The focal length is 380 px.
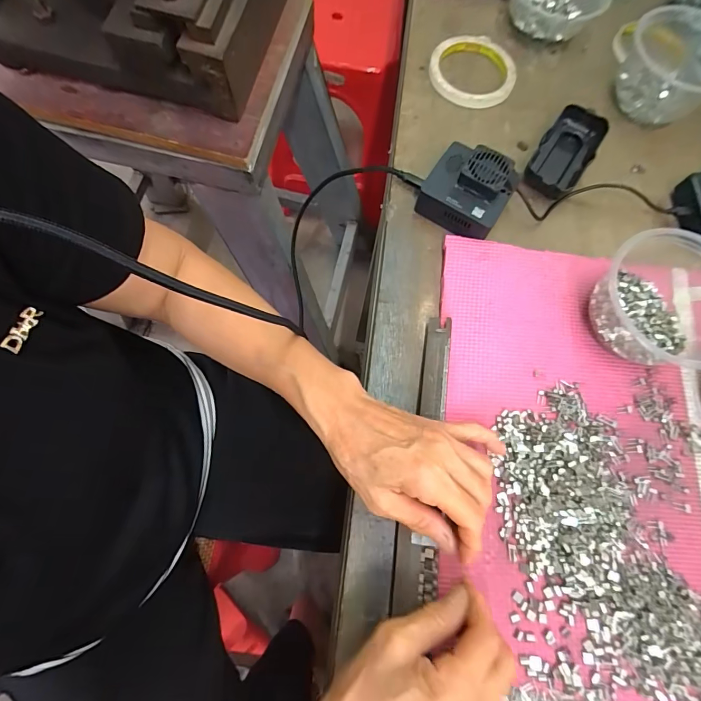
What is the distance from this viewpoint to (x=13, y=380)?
19.5 centimetres

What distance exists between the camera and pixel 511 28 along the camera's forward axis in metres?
0.467

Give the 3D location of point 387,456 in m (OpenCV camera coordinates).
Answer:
(0.024, 0.069, 0.251)

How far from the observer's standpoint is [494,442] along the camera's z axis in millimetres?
295

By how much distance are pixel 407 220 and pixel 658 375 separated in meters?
0.269

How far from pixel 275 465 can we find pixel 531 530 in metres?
0.368

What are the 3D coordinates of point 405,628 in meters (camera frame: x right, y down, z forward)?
(0.033, 0.168, 0.232)

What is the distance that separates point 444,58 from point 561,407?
0.406m

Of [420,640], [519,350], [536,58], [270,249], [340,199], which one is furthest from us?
[340,199]

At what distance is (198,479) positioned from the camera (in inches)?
16.34

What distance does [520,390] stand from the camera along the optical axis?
1.094 ft

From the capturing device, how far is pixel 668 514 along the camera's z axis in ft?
1.014

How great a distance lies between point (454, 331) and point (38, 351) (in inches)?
11.69

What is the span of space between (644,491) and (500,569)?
13.7cm

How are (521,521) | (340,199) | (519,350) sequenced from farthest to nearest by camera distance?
(340,199)
(519,350)
(521,521)

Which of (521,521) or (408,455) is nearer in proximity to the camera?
(408,455)

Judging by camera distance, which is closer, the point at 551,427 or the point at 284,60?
the point at 551,427

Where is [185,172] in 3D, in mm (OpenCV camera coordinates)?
(-207, -224, 484)

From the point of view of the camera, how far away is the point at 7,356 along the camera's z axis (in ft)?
0.626

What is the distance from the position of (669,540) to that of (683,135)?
42.7 cm

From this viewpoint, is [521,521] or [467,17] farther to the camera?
[467,17]

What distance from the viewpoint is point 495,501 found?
30.5 cm

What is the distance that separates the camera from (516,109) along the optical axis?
0.430 metres
